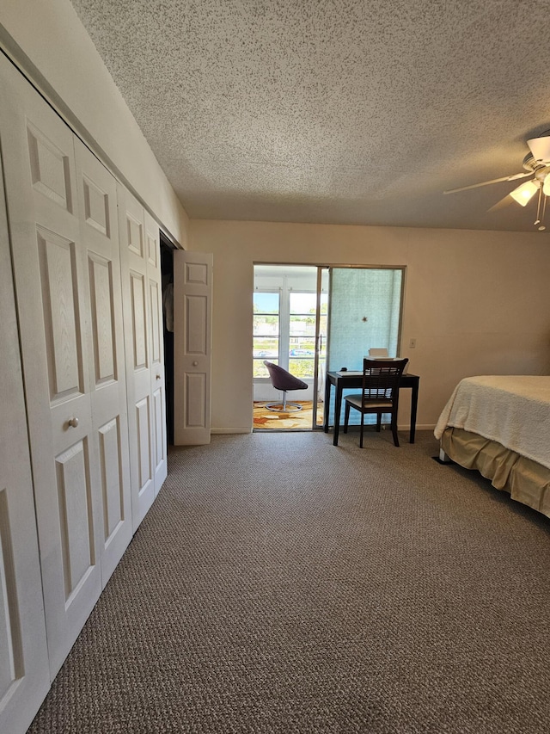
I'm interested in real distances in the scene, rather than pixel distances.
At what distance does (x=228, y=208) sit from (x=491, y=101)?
7.32 feet

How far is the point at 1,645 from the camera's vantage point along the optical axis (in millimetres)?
826

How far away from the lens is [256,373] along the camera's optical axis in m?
5.44

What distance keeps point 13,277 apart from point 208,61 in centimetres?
128

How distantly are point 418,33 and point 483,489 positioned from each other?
2.78m

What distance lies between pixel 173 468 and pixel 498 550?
2353mm

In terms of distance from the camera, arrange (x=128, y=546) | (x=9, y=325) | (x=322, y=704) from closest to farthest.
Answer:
(x=9, y=325), (x=322, y=704), (x=128, y=546)

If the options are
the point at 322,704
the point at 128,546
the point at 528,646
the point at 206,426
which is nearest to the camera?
the point at 322,704

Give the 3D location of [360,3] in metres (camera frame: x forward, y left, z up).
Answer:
(1.11, -0.30, 1.28)

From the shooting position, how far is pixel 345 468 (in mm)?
2793

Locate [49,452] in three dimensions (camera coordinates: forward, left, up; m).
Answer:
(1.03, 0.74, -0.28)

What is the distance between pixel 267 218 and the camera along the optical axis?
3.43 meters

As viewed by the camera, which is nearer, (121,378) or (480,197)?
(121,378)

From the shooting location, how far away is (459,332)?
12.5 feet

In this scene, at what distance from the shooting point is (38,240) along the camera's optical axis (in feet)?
3.21

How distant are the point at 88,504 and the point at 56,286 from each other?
876 mm

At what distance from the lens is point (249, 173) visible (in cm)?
242

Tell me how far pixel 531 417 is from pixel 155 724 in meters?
2.52

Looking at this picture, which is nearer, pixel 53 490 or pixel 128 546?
pixel 53 490

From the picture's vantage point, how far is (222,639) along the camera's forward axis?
124cm

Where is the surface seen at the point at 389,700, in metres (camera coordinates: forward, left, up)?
(1.05, -0.38, -1.11)

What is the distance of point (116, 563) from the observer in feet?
5.24

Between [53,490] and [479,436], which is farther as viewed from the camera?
[479,436]
